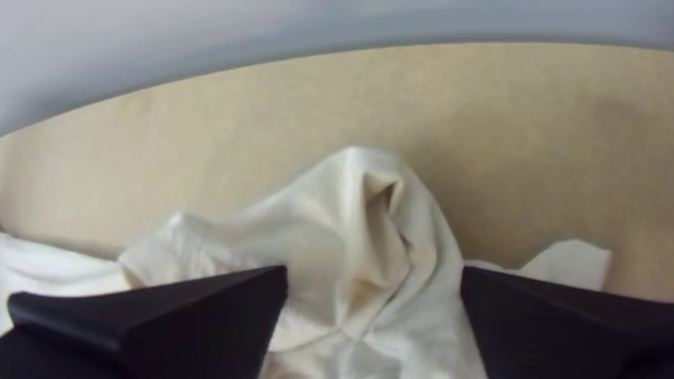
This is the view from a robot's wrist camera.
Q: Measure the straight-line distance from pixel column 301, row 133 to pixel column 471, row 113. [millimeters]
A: 87 mm
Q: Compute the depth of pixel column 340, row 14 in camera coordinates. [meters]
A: 0.218 m
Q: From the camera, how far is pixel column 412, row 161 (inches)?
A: 6.6 in
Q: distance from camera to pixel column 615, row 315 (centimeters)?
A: 4.9 cm
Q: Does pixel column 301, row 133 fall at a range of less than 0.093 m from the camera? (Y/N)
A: N
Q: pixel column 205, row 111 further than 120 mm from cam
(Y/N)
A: Y
